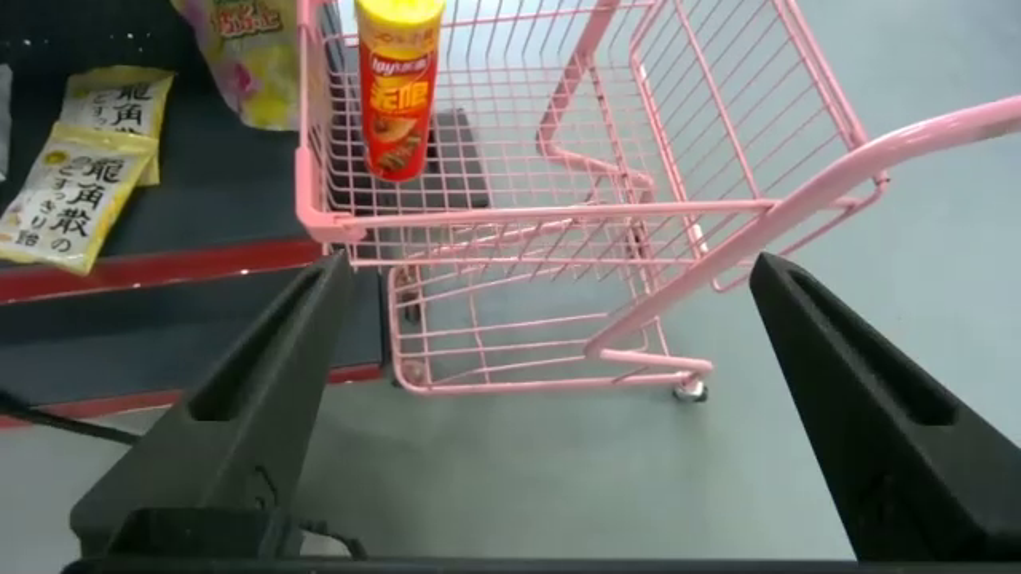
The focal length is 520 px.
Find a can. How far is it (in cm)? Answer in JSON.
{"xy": [399, 23], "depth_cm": 38.2}
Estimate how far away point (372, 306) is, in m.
1.030
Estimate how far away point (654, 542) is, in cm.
99.2
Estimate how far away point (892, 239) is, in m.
1.350
